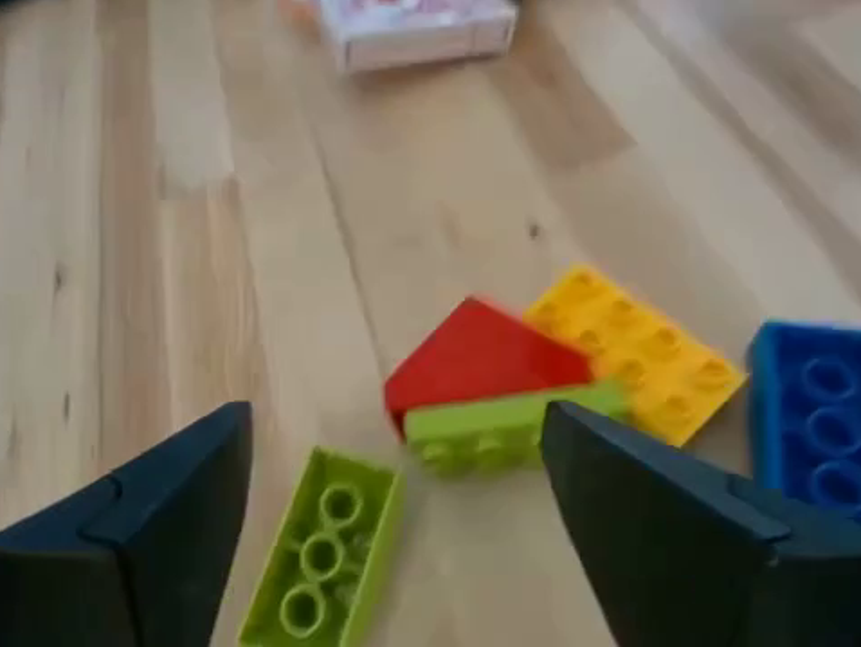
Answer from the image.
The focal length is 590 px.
Question: Tallying items from right to left across the image, does the blue brick at (827, 400) get tallied before the yellow brick at (679, 379)?
1: yes
2: no
Answer: 1

Question: Turned a quarter turn clockwise, would the blue brick at (827, 400) sit above the green brick at (326, 568) in the picture?
1: yes
2: no
Answer: 2

Question: A speaker who always confuses left and right asks for 'the right one' of the green brick at (326, 568) and the yellow brick at (679, 379) in this picture. Which do they actually want, the yellow brick at (679, 379) or the green brick at (326, 568)?
1: the green brick
2: the yellow brick
Answer: 1

